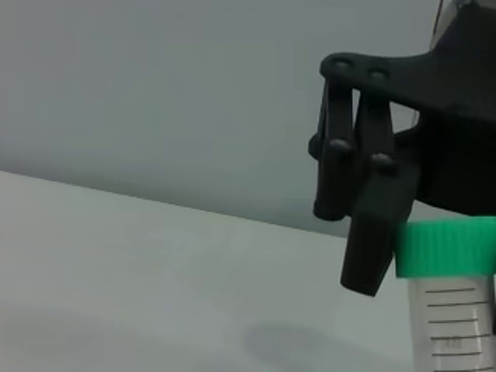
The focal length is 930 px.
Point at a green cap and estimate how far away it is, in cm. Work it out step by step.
Pixel: (447, 246)
Endpoints: (448, 219), (450, 276)
Apparent size = √((450 − 448)² + (276 − 219)²) = 57 px
True size ≈ 1.4 cm
Distance = focal length × true size / apparent size = 930 × 1.4 / 57 = 22.8 cm
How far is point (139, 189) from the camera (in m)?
0.831
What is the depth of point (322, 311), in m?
0.650
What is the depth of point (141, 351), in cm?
55.5
